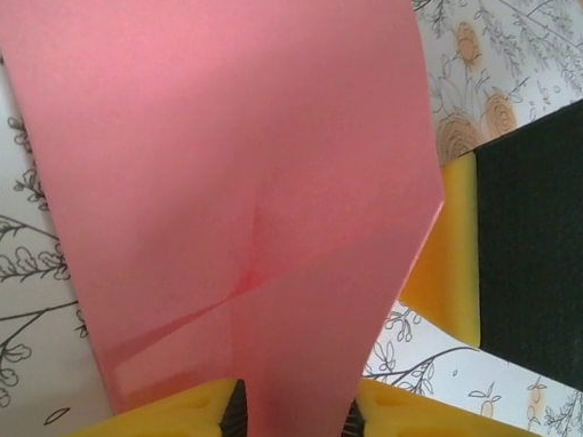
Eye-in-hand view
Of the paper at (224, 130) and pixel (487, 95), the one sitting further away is pixel (487, 95).
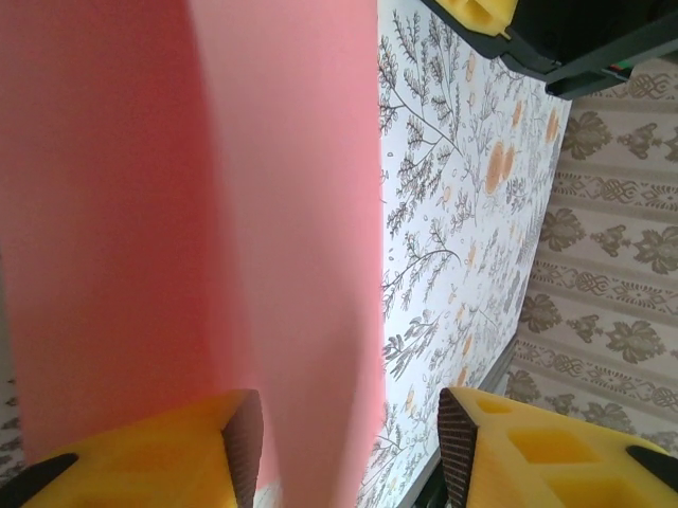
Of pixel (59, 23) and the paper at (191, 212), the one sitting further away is the paper at (191, 212).
